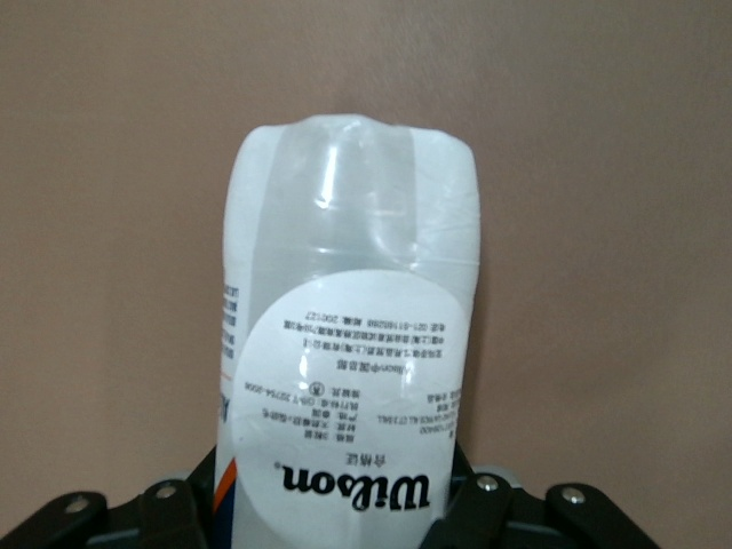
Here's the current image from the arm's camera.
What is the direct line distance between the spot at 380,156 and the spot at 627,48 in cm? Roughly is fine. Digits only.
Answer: 12
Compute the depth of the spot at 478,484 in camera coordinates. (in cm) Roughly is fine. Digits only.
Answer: 11
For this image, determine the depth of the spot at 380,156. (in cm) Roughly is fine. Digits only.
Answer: 10
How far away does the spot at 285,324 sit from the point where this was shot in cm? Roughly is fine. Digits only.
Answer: 10
